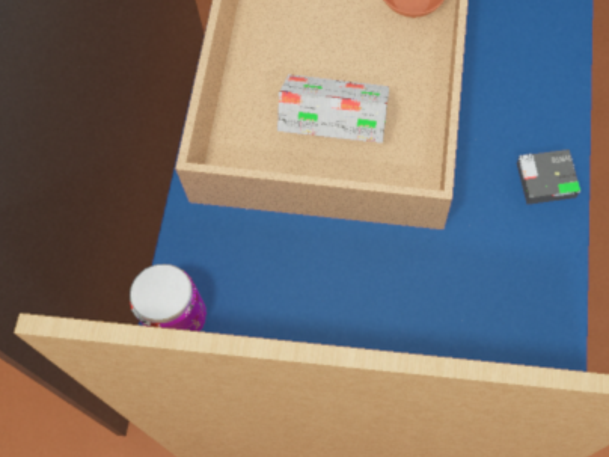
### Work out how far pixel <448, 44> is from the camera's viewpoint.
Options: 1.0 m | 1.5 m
1.5 m

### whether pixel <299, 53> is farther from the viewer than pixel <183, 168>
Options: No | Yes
Yes

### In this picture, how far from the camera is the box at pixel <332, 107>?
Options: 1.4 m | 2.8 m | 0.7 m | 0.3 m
1.4 m

